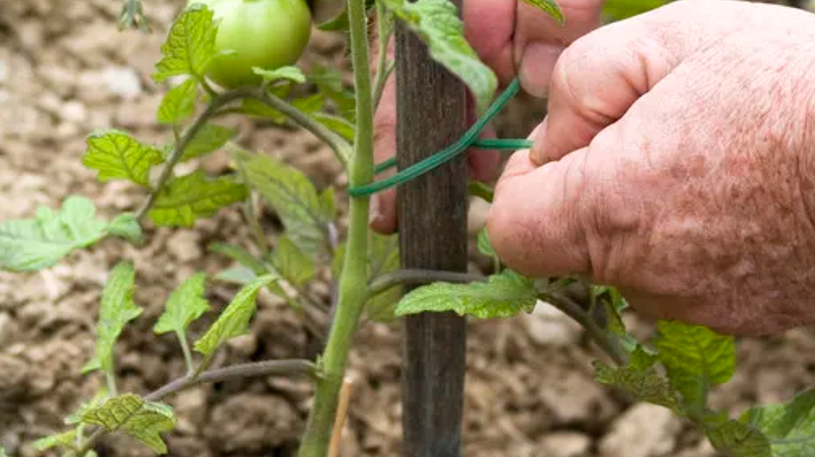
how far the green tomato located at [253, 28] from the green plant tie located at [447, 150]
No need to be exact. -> 7 centimetres
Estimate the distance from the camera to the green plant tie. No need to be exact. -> 71 centimetres
